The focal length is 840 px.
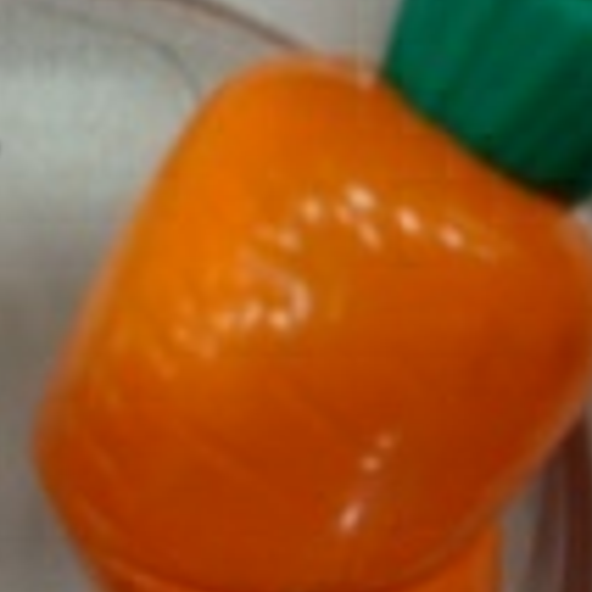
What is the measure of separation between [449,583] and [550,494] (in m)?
0.032

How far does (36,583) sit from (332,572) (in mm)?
50

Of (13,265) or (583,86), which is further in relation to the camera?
(13,265)

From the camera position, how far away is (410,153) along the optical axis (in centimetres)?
5.0

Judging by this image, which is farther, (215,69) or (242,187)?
(215,69)

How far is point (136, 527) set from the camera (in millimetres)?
55

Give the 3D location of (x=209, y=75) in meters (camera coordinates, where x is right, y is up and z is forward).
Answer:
(-0.008, 0.021, 0.081)

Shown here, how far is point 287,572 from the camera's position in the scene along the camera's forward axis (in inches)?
2.12

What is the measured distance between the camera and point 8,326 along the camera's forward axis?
86mm

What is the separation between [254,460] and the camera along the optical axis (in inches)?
2.00

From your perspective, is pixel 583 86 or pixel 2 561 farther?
pixel 2 561

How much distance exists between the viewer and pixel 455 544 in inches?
2.28

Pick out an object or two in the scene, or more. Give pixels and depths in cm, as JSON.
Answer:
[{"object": "pink plate", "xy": [41, 237], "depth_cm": 8.4}]

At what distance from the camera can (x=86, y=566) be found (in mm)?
62

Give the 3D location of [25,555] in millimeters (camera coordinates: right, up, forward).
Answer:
(-29, -28, 91)

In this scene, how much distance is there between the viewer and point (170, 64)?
81mm

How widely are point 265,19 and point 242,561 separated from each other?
0.046m
